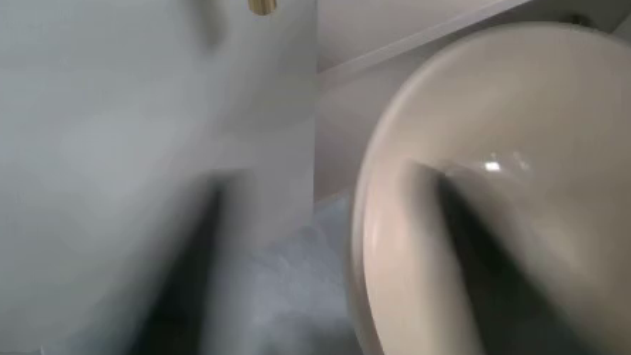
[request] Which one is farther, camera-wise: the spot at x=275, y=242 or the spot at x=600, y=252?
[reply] The spot at x=275, y=242.
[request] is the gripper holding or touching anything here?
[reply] Can't tell, the fingers are too blurry
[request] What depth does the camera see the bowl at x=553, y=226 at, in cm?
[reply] Roughly 19.8 centimetres.
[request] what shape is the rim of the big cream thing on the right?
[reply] It has a smooth, curved, rounded rim.
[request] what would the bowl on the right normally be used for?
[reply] It's normally used for holding food or liquids.
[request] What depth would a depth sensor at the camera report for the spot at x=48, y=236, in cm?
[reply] Roughly 30.0 centimetres.
